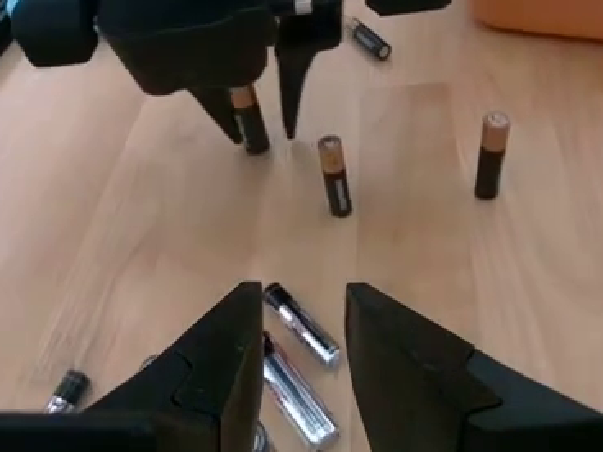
I'm trying to figure out if pixel (x=63, y=213) or pixel (x=428, y=397) is closer to the camera. Which?
(A) pixel (x=428, y=397) (B) pixel (x=63, y=213)
(A) pixel (x=428, y=397)
I'm trying to figure out if pixel (x=354, y=336) or pixel (x=497, y=144) is closer to the camera. Which?
(A) pixel (x=354, y=336) (B) pixel (x=497, y=144)
(A) pixel (x=354, y=336)
I'm trying to figure out if pixel (x=358, y=154) or pixel (x=395, y=343) is closer to the camera. Which?
(A) pixel (x=395, y=343) (B) pixel (x=358, y=154)
(A) pixel (x=395, y=343)
Pixel (x=497, y=144) from pixel (x=63, y=213), distance?
(A) 0.047 m (B) 0.222 m (C) 0.102 m
(B) 0.222 m
Give an estimate of the distance between pixel (x=395, y=343) and pixel (x=428, y=397).
(A) 0.023 m (B) 0.011 m
(B) 0.011 m
So is pixel (x=140, y=216) further from the camera than 0.5 m, would you say?
(A) No (B) Yes
(A) No
For the log: distance between pixel (x=140, y=216) and pixel (x=354, y=336)?
(A) 0.201 m (B) 0.061 m (C) 0.111 m
(A) 0.201 m
